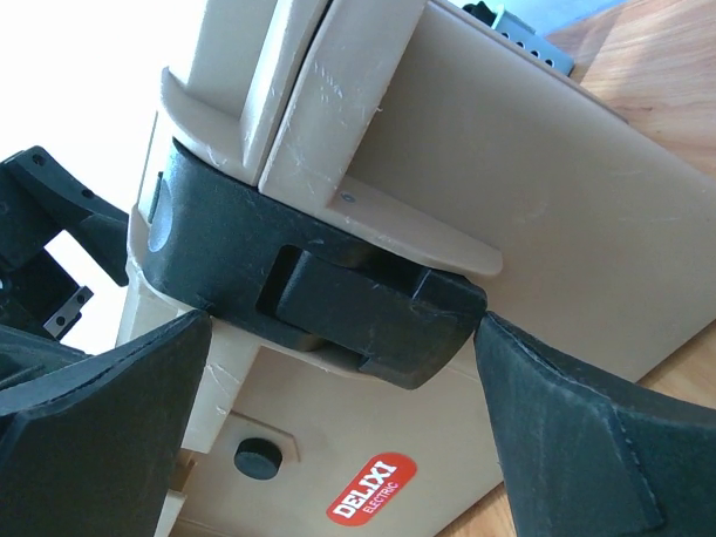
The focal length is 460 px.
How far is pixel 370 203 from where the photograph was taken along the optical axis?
13.1cm

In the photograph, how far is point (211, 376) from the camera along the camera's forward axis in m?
0.159

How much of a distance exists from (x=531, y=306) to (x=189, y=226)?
4.61 inches

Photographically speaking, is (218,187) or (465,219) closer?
(218,187)

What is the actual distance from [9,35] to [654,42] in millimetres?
808

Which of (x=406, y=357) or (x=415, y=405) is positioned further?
(x=415, y=405)

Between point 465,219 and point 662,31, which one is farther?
point 662,31

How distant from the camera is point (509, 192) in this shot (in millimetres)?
138

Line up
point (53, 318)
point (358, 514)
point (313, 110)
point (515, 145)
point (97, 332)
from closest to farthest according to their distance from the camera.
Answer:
point (313, 110)
point (515, 145)
point (358, 514)
point (53, 318)
point (97, 332)

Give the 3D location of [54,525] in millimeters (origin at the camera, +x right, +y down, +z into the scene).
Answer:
(-52, 44, 77)

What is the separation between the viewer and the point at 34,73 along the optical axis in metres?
0.681

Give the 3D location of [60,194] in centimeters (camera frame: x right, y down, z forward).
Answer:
(-18.1, -4.5, 27.5)

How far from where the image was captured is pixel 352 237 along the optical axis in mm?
125

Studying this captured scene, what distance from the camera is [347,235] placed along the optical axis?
12.5 cm

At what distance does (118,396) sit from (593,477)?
0.091m

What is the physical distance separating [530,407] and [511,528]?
0.159 metres

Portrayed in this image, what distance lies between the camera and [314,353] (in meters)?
0.148

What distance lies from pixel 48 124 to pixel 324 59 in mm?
805

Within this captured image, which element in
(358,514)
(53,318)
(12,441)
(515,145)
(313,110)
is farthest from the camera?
(53,318)

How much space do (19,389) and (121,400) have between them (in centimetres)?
1.8

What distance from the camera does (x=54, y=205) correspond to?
0.914ft

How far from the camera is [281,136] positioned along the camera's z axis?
0.367ft

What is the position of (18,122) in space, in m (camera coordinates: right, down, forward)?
(-0.537, -0.230, 0.711)
